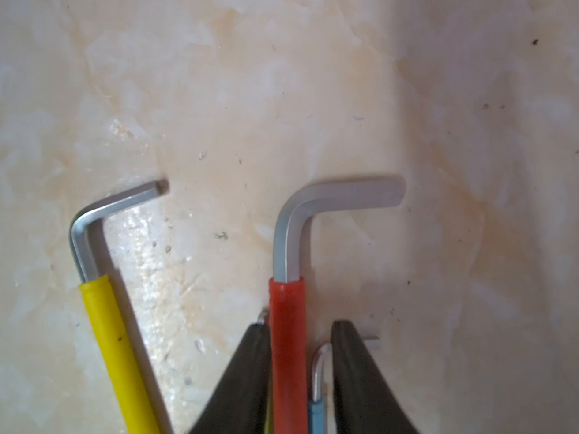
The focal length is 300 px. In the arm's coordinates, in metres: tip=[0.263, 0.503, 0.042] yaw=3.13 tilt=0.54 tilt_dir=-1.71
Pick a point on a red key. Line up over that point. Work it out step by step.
Red key: at (286, 301)
Spot straight below the gripper: (295, 330)
Error right in the picture ~ -0.003 m
Error up in the picture ~ 0.009 m
Picture right, in the arm's axes = (cos(yaw), sin(yaw)) = (cos(3.13), sin(3.13)) = (-1.000, 0.012)
Picture up, in the arm's axes = (-sin(yaw), cos(yaw)) = (-0.012, -1.000)
Move = error right * picture right + error up * picture up = -0.003 * (-1.000, 0.012) + 0.009 * (-0.012, -1.000) = (0.003, -0.009) m
Target = tip + move = (0.263, 0.503) + (0.003, -0.009) = (0.266, 0.494) m
Length of the move = sqrt(0.003**2 + (-0.009)**2) = 0.009 m
Lined up before the move (within 0.02 m)? 0.009 < 0.02, so yes
